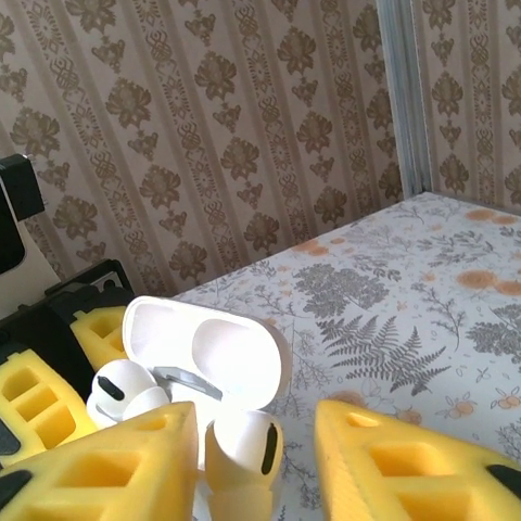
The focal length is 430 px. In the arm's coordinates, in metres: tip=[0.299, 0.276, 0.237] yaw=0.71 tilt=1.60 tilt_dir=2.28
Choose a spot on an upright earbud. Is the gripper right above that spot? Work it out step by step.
Upright earbud: at (240, 450)
Spot straight below the gripper: (257, 421)
Offset right in the image: about -0.004 m
Offset up in the image: about -0.006 m
Image right, in the arm's axes = (cos(yaw), sin(yaw)) = (cos(0.71), sin(0.71)) = (0.758, 0.652)
Image up, in the arm's axes = (-sin(yaw), cos(yaw)) = (-0.652, 0.758)
Move = offset right * image right + offset up * image up = -0.004 * (0.758, 0.652) + (-0.006) * (-0.652, 0.758) = (0.001, -0.007) m
Goal = tip + move = (0.299, 0.276) + (0.001, -0.007) = (0.300, 0.269) m
Distance to move = sqrt(0.001^2 + (-0.007)^2) = 0.007 m
Lined up (within 0.02 m)? 0.007 < 0.02, so yes
